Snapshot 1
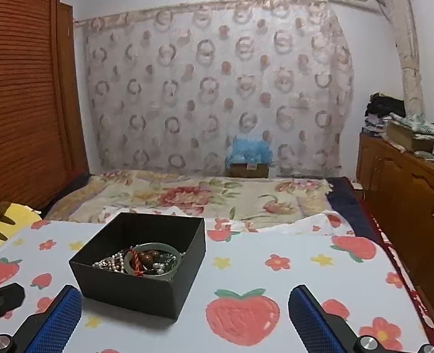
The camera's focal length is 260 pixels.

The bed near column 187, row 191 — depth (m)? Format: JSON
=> {"value_m": 1.33}
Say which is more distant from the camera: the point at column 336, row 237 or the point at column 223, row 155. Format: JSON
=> {"value": "point at column 223, row 155"}
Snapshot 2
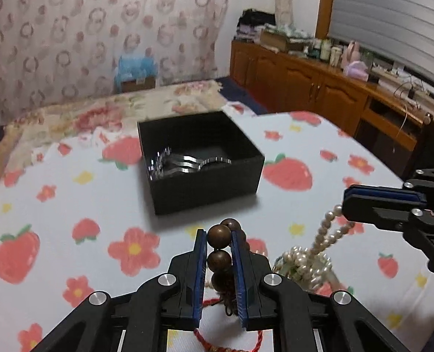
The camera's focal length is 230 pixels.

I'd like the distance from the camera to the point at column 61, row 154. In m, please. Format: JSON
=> {"value_m": 0.72}
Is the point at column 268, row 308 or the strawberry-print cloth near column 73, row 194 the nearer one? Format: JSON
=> {"value": "point at column 268, row 308"}
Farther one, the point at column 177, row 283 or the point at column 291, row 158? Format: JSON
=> {"value": "point at column 291, row 158"}
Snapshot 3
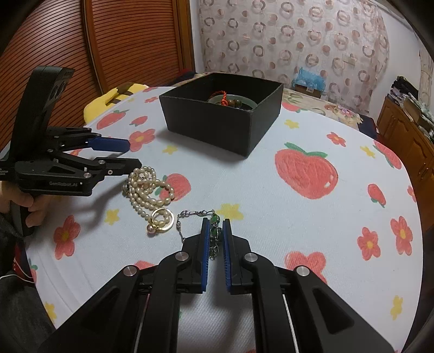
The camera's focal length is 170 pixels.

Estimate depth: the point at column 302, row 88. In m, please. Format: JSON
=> {"value_m": 1.37}
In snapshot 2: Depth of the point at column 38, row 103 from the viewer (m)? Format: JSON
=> {"value_m": 1.48}
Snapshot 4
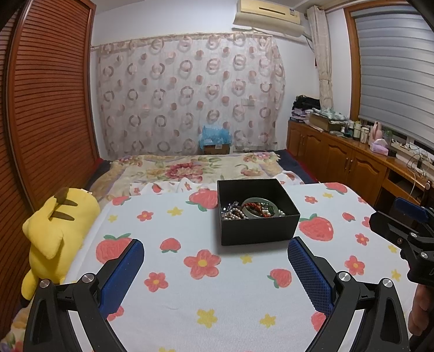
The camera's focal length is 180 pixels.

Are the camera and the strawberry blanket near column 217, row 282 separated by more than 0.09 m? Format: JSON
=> {"value": true}
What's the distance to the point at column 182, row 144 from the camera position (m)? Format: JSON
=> {"value_m": 2.14}
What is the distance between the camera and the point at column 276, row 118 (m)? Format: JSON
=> {"value_m": 2.17}
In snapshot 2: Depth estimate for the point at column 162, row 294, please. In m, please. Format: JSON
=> {"value_m": 0.07}
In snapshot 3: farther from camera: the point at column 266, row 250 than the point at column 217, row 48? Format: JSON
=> {"value": false}
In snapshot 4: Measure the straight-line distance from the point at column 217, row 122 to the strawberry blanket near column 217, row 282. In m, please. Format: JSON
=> {"value_m": 2.06}
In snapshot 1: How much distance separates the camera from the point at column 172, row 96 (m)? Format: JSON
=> {"value_m": 2.06}
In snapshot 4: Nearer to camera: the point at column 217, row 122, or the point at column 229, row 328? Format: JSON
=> {"value": "point at column 229, row 328"}
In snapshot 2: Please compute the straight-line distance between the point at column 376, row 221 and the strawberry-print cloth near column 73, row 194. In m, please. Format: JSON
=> {"value_m": 0.32}
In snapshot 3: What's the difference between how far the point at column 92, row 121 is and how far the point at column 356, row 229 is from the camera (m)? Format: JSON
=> {"value_m": 0.20}
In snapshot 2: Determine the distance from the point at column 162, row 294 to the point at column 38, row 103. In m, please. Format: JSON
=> {"value_m": 2.23}
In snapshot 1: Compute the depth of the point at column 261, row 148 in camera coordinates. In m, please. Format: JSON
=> {"value_m": 2.07}
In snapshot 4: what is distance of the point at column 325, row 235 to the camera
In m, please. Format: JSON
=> {"value_m": 0.28}
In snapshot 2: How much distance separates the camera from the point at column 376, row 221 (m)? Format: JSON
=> {"value_m": 0.11}
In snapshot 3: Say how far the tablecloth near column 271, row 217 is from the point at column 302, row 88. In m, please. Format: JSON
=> {"value_m": 1.82}
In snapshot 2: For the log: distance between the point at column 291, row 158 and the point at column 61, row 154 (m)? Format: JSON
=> {"value_m": 0.81}
